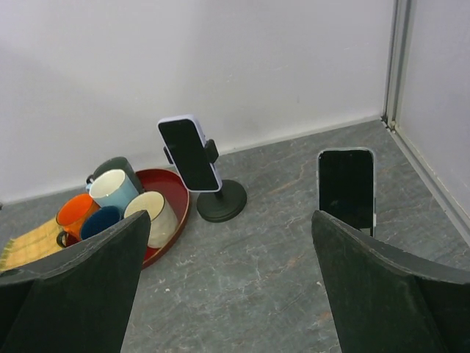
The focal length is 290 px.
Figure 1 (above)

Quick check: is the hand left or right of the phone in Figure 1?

Left

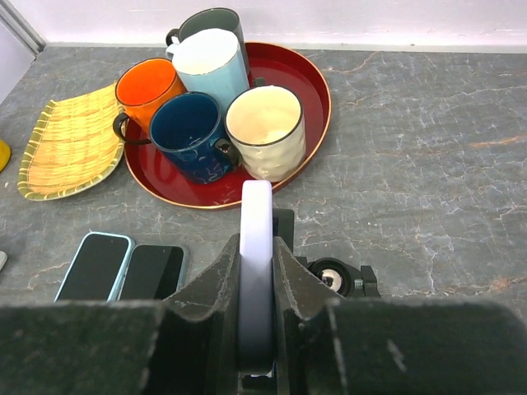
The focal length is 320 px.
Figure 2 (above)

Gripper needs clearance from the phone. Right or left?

Right

